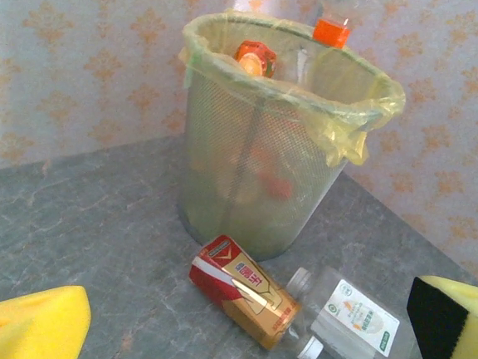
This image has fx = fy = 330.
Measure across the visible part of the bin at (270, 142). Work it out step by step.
Real span ≈ 22.0 cm
Opposite edges: (186, 77), (330, 186)
Span in the image = √((330 − 186)² + (186 − 77)²) = 181 px
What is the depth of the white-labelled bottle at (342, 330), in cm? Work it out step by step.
Real span ≈ 8.9 cm
Opposite edges: (328, 351), (368, 295)
Span in the image = √((368 − 328)² + (351 − 295)²) = 69 px
Distance = focal length × real span ÷ span in the image = 330 × 8.9 ÷ 69 = 42.6 cm
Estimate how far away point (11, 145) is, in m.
0.498
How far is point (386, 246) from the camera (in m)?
0.597
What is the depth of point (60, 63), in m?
0.470
